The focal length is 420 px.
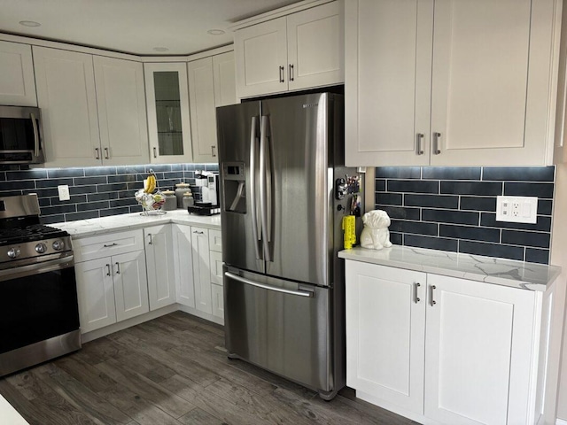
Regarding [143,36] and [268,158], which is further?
[143,36]

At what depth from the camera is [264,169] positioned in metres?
2.50

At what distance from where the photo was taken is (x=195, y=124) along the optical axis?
3.95m

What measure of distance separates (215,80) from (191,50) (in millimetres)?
392

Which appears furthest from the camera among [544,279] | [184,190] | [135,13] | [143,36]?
[184,190]

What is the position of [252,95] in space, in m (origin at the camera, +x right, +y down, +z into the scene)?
(-0.22, -0.82, 2.92)

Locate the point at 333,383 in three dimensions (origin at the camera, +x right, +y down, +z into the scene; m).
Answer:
(0.30, 1.02, 2.46)

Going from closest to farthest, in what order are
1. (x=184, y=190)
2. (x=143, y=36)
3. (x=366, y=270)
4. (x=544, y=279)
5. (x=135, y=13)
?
(x=544, y=279) → (x=366, y=270) → (x=135, y=13) → (x=143, y=36) → (x=184, y=190)

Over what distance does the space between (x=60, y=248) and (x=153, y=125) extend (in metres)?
1.51

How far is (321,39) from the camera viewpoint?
2492 millimetres

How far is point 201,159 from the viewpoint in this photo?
3961 mm

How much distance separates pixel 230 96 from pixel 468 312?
102 inches

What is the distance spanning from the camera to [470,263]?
2137mm

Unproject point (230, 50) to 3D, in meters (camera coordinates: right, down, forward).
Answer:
(-0.46, -1.40, 3.59)

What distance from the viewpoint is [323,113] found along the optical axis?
2.26m

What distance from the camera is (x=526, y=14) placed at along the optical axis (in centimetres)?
174

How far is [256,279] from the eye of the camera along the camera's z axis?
8.87 feet

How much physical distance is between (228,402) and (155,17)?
2.57m

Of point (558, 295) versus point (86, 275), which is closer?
point (558, 295)

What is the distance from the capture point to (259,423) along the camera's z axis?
2.30 meters

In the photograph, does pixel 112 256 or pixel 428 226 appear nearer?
pixel 428 226

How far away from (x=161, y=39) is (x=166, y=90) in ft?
2.13

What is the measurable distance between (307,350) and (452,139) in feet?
4.71
